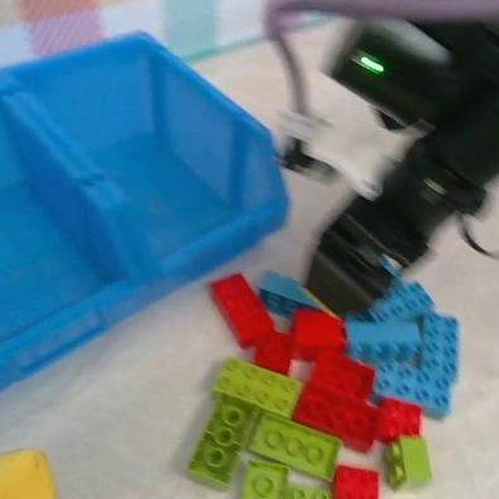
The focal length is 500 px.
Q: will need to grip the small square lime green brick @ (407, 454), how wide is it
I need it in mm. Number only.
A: 31
